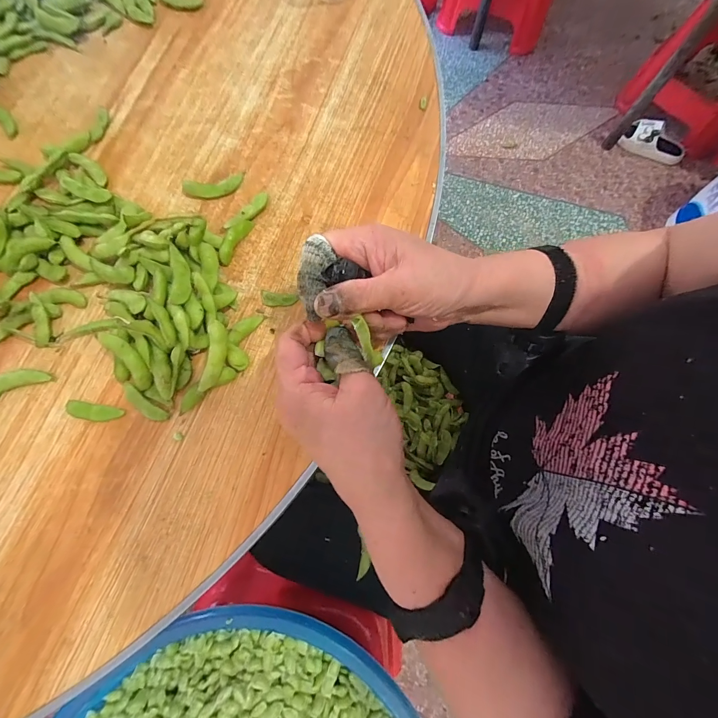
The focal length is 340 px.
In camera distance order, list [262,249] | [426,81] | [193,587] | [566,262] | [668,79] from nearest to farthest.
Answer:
1. [193,587]
2. [566,262]
3. [262,249]
4. [426,81]
5. [668,79]

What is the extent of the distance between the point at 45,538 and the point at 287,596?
34.8 centimetres

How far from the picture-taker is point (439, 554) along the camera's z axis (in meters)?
0.21

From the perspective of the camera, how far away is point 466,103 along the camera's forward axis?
1.22m

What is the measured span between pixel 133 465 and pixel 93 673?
132 millimetres

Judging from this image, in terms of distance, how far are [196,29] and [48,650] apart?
572 mm

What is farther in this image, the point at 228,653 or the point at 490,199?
the point at 490,199

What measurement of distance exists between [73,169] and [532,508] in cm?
49.0

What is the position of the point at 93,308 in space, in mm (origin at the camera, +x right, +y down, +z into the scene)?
(-227, -43, 291)

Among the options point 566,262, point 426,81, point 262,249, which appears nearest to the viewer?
point 566,262

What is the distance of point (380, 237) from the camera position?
220 mm

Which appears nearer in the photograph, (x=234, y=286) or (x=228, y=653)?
(x=234, y=286)

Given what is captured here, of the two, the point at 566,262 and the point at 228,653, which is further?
the point at 228,653

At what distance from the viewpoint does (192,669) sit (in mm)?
337

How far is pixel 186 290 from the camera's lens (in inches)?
10.64

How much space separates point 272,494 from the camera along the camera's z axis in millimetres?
256

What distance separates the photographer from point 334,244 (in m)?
0.22

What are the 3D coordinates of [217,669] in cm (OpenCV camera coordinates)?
(-13.7, 30.1, 32.9)

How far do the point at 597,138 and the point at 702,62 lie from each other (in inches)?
19.64

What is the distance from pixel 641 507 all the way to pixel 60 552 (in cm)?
37.4

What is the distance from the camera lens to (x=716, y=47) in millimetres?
1192

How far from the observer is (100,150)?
0.33 meters

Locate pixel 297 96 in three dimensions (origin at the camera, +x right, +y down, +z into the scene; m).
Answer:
(-0.063, -0.271, 0.350)
